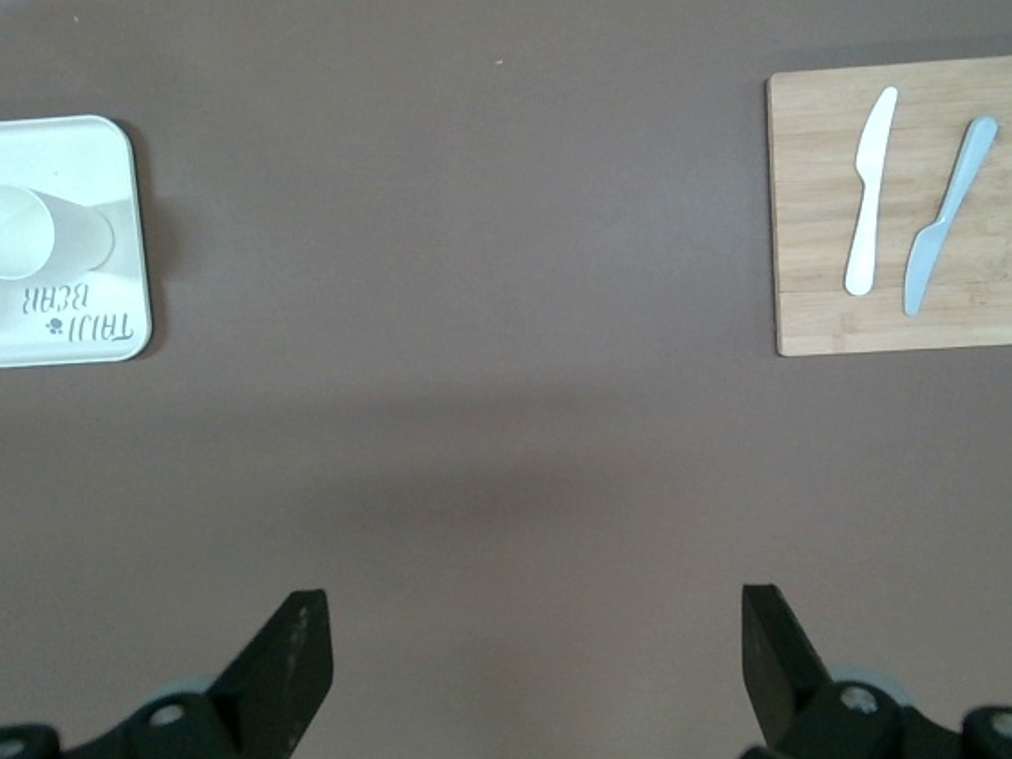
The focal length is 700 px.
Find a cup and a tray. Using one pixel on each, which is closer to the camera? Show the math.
Cup: pixel (46, 237), depth ≈ 55.6 cm
Tray: pixel (91, 152), depth ≈ 62.8 cm
Comparison: 55.6 < 62.8
Answer: cup
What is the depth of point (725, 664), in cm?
63.9
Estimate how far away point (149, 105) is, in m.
0.625
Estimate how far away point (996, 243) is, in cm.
58.1
